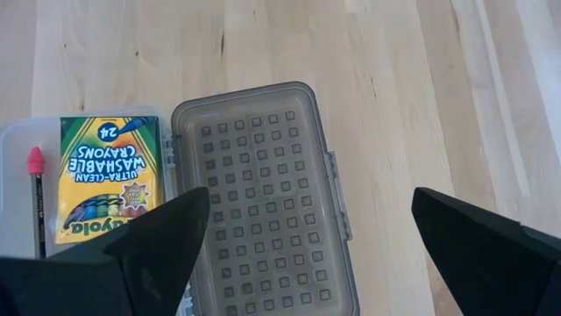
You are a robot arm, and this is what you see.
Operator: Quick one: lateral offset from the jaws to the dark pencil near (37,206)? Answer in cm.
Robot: left 22.4 cm
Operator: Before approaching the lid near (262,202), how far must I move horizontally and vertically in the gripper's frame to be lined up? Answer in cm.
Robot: left 2.7 cm, down 7.8 cm
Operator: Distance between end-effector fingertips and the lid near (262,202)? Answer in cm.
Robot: 16.5 cm
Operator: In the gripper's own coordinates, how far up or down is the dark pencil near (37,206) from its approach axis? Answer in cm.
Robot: down 7.1 cm
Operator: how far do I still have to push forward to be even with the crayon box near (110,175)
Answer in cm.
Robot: 10.4 cm
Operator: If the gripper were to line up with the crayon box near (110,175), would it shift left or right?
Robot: left
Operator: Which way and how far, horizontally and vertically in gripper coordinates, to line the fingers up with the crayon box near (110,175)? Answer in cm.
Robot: left 14.2 cm, down 3.4 cm
